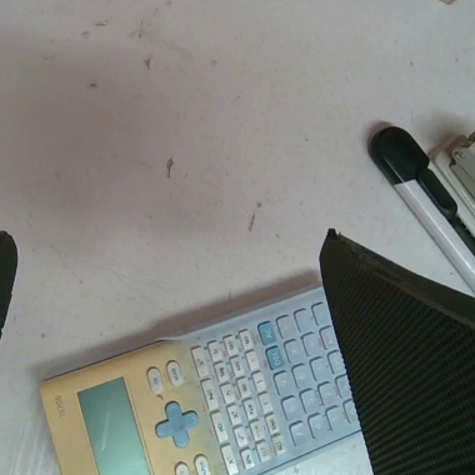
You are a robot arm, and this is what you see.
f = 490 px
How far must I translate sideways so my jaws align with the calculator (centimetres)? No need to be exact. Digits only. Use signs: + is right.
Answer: +3
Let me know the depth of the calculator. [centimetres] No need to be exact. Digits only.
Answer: 24
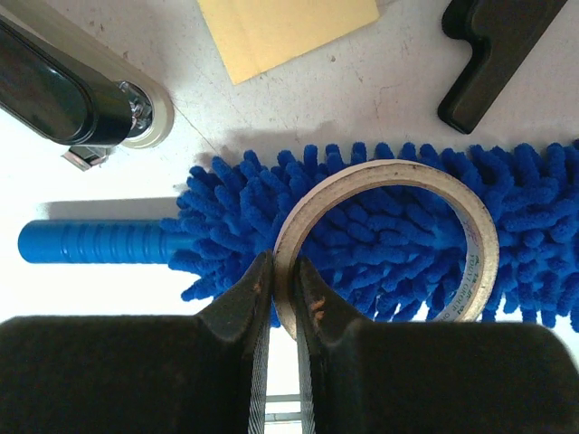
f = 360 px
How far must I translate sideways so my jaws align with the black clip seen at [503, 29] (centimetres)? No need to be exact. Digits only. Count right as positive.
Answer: +9
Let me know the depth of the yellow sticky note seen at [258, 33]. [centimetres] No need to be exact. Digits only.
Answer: 17
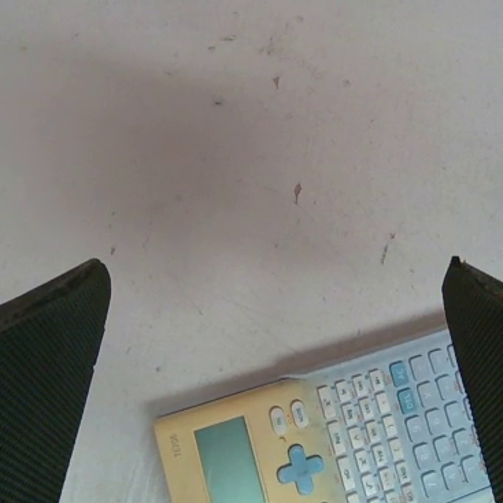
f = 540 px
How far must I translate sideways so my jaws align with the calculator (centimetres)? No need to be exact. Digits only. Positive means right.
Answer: +4
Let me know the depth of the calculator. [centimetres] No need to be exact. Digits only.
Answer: 25
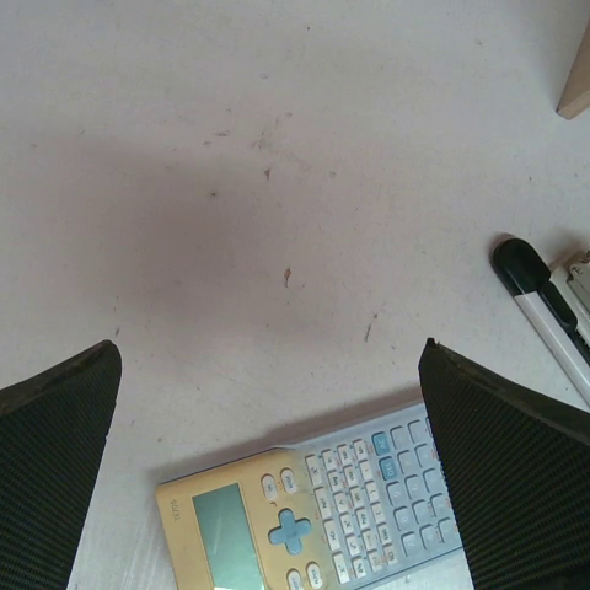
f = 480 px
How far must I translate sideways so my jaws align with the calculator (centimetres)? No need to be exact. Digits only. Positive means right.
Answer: +4
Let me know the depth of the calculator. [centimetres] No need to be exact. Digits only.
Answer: 24
